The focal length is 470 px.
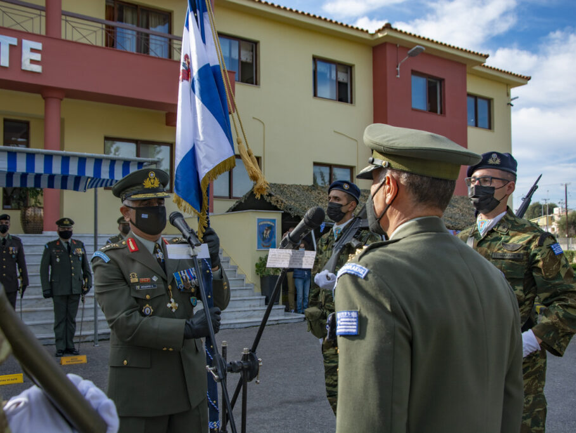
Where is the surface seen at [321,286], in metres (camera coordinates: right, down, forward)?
(0.23, 0.49, 3.28)

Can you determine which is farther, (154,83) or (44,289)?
(154,83)

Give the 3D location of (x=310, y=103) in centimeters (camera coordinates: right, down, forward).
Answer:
(76, -390, 1617)

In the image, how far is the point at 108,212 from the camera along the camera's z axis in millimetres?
12992

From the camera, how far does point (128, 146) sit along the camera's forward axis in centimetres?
1346

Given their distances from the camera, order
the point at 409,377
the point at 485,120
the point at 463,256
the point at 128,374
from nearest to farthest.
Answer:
the point at 409,377, the point at 463,256, the point at 128,374, the point at 485,120

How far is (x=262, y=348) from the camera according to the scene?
8037 millimetres

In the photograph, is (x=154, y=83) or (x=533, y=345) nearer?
(x=533, y=345)

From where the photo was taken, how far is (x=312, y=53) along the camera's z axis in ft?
53.5

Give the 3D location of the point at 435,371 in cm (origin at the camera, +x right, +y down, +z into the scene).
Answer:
(44, 46, 142)

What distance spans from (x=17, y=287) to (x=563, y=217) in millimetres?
88360

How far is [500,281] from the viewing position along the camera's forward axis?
1728mm

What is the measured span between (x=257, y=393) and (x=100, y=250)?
11.2ft

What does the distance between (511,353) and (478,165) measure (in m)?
2.23

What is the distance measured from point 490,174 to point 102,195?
1137 centimetres

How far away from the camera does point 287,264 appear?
243cm

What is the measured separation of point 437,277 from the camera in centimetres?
148

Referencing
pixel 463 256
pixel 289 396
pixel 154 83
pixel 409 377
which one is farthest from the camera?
pixel 154 83

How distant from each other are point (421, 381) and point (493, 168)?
266cm

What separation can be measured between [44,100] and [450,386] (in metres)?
12.3

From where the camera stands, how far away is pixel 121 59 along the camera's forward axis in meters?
11.6

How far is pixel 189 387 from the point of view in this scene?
281 centimetres

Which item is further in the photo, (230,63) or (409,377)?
(230,63)
